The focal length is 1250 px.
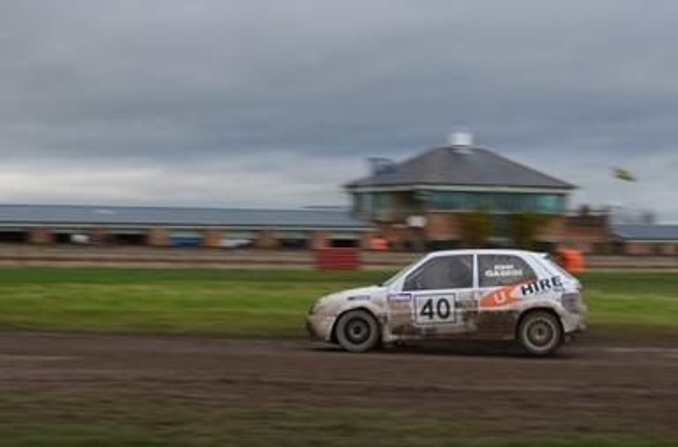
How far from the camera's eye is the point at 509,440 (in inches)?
447

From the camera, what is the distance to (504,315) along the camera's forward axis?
742 inches

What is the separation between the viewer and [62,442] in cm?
1083

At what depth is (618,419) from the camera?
1260 cm

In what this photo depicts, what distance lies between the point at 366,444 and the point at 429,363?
654 centimetres

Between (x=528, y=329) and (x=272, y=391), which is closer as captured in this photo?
(x=272, y=391)

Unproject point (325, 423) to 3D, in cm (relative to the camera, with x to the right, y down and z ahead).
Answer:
(-13, 190, 1207)

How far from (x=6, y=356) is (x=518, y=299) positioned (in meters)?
7.42

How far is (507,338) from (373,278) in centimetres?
2166

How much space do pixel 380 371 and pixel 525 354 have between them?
3.80 meters

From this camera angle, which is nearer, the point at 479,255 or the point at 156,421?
the point at 156,421

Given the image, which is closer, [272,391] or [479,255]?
[272,391]

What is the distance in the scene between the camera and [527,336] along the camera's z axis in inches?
740

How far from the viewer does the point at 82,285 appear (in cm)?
3155

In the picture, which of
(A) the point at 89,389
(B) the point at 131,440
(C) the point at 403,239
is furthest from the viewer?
(C) the point at 403,239

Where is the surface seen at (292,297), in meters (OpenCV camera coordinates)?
(-1.08, 1.70, 28.97)

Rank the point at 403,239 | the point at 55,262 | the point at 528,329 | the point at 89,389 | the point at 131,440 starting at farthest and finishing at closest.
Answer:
the point at 403,239
the point at 55,262
the point at 528,329
the point at 89,389
the point at 131,440

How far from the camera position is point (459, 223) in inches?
3071

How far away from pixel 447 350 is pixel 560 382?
471cm

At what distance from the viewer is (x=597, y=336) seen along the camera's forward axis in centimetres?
2334

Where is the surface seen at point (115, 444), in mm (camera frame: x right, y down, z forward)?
(-1914, 1887, 10847)

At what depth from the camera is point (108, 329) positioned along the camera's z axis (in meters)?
23.1

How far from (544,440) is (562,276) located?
803cm
